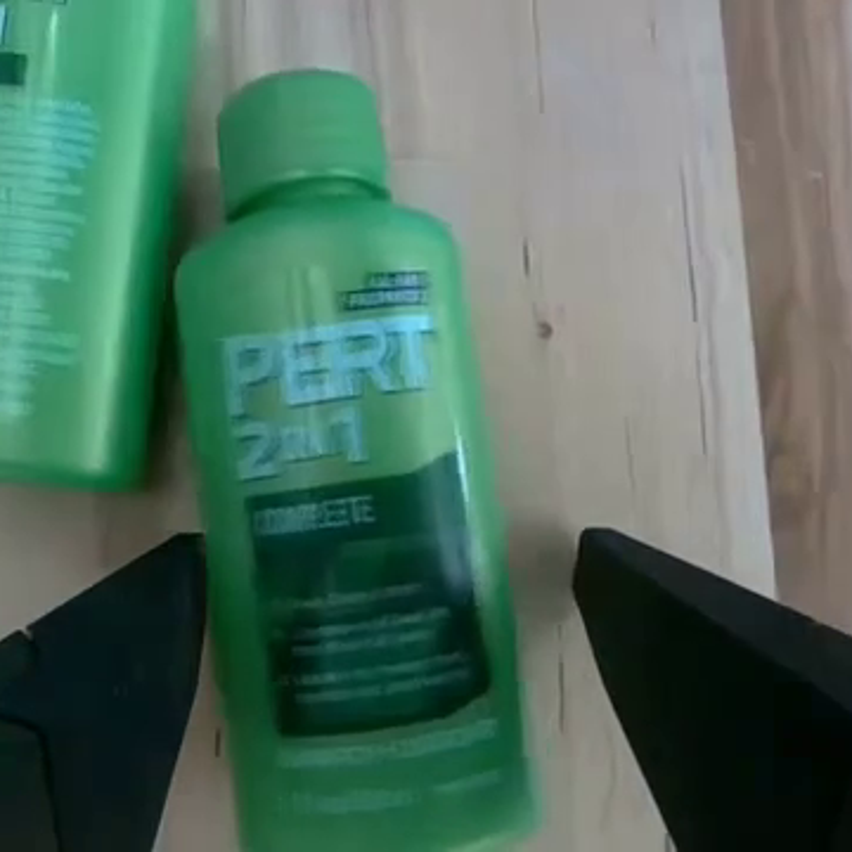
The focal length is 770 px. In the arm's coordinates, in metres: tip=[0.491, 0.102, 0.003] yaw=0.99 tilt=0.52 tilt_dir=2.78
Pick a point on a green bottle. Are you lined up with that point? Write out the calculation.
Green bottle: at (358, 583)
Going straight down, the gripper lands at: (411, 556)
Error right in the image ≈ -0.006 m
Error up in the image ≈ -0.002 m
Image right, in the arm's axes = (cos(yaw), sin(yaw)) = (cos(0.99), sin(0.99)) = (0.549, 0.836)
Image up, in the arm's axes = (-sin(yaw), cos(yaw)) = (-0.836, 0.549)
Move = error right * image right + error up * image up = -0.006 * (0.549, 0.836) + (-0.002) * (-0.836, 0.549) = (-0.002, -0.006) m
New position = tip + move = (0.491, 0.102) + (-0.002, -0.006) = (0.489, 0.096) m
Distance to move = sqrt((-0.002)^2 + (-0.006)^2) = 0.006 m
Lined up (within 0.02 m)? 0.006 < 0.02, so yes
